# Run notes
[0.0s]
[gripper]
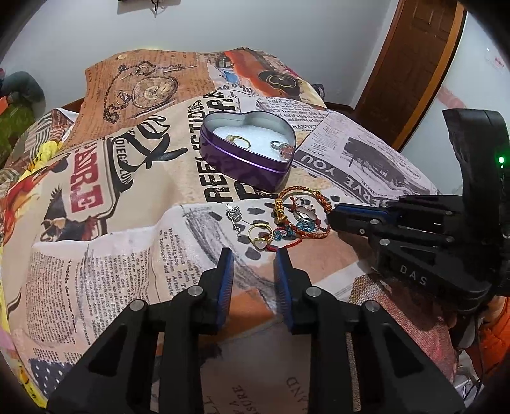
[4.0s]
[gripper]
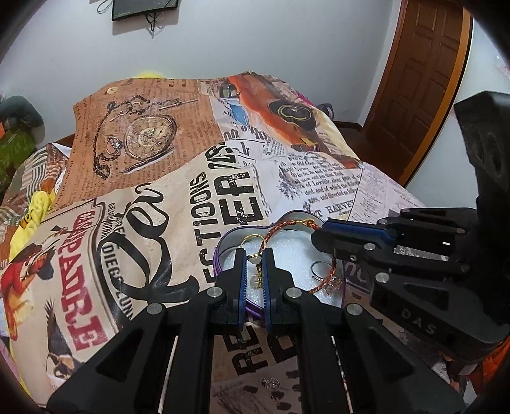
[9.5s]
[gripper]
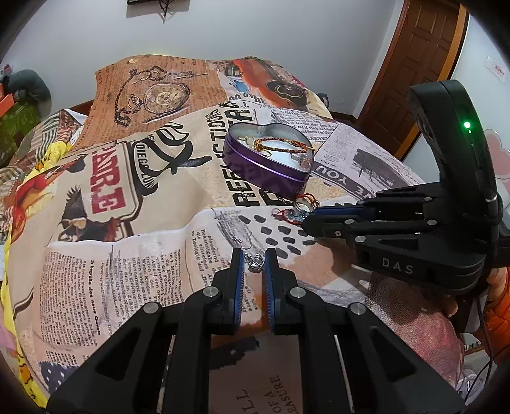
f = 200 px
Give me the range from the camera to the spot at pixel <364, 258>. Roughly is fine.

Approximately 10 centimetres.

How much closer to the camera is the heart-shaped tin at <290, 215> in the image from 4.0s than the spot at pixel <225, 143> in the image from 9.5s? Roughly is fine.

3 centimetres.

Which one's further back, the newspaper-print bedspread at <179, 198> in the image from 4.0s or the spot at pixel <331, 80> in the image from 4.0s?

The spot at pixel <331, 80> in the image from 4.0s.

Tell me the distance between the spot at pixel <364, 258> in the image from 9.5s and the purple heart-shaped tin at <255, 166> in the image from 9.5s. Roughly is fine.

Approximately 12 centimetres.

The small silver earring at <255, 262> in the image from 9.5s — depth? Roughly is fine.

Approximately 13 centimetres.

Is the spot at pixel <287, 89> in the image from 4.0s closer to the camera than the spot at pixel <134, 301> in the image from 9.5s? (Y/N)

N.

